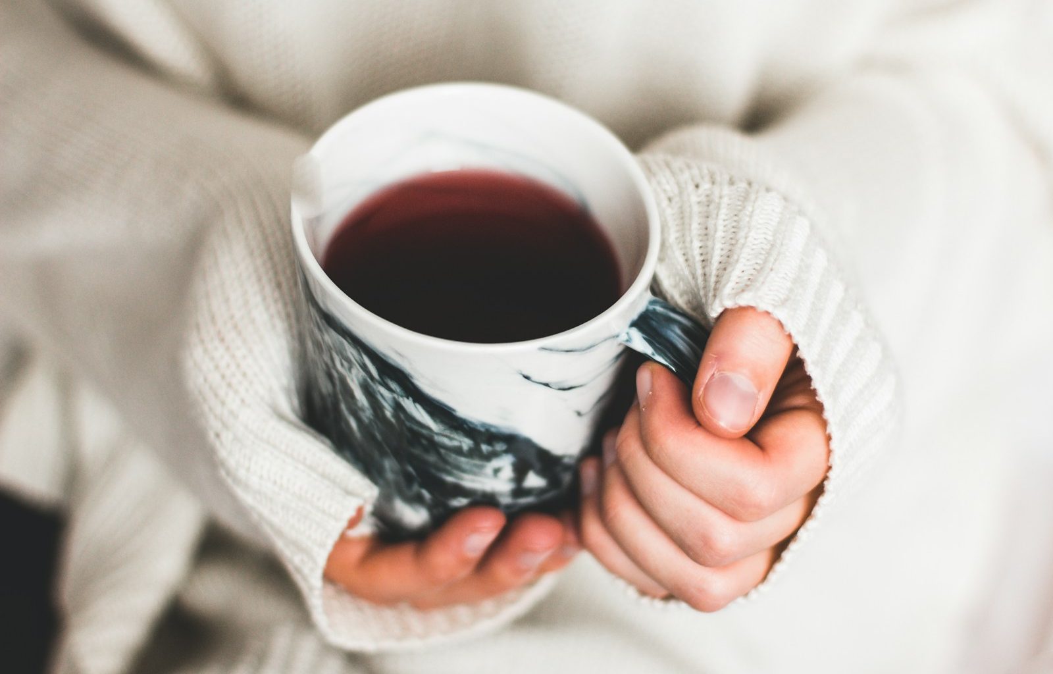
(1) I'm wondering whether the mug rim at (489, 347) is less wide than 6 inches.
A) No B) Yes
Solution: B)
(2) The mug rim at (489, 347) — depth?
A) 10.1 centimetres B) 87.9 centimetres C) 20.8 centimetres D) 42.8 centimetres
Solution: C)
